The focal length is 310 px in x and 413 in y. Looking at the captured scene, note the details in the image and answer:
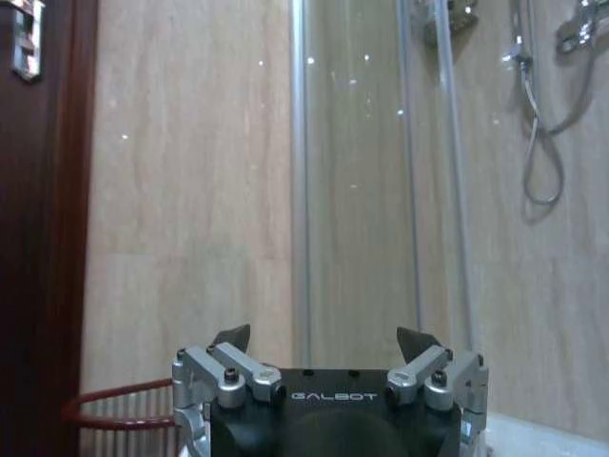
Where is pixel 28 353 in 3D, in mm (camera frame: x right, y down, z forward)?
(-629, 204, 684)

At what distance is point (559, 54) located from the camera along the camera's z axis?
1177 millimetres

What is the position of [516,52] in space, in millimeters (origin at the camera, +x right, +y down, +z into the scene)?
(856, -556, 1275)

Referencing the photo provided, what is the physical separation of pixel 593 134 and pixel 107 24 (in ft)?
5.052

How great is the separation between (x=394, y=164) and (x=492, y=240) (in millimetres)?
816

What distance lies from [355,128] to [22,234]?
82.4 cm

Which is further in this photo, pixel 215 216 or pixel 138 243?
pixel 215 216

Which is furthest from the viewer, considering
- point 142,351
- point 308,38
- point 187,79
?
point 308,38

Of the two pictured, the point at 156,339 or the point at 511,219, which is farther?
the point at 511,219

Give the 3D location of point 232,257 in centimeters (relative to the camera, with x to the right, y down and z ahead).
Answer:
(-21.4, 5.4, 85.9)

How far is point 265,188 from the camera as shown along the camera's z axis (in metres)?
0.940

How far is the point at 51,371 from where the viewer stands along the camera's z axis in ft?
2.280

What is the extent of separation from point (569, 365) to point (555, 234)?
1.151 ft

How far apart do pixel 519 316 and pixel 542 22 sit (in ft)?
2.883

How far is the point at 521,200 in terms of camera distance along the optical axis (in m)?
1.235

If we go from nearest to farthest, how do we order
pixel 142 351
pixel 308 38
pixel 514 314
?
pixel 142 351
pixel 308 38
pixel 514 314

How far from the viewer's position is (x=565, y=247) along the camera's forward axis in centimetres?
112.4

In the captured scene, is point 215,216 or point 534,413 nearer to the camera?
point 215,216

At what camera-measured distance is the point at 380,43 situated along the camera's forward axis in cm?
79.5

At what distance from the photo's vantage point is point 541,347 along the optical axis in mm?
1150

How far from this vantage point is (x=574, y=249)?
1.105 meters

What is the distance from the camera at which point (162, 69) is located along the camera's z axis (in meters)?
0.807

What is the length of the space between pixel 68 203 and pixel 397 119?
0.797 m
